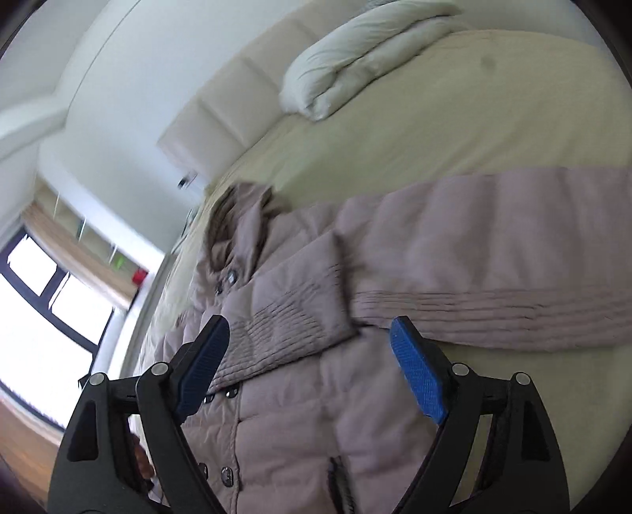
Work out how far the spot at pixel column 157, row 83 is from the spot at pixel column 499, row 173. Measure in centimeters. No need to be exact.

212 centimeters

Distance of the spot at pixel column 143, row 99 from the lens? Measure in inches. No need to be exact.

51 inches

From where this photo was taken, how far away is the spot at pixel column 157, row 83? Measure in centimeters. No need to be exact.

125 centimeters

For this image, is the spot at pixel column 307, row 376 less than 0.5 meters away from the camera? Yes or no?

yes

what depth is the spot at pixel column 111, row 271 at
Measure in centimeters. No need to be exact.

185 centimeters

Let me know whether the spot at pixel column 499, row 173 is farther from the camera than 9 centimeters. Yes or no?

yes

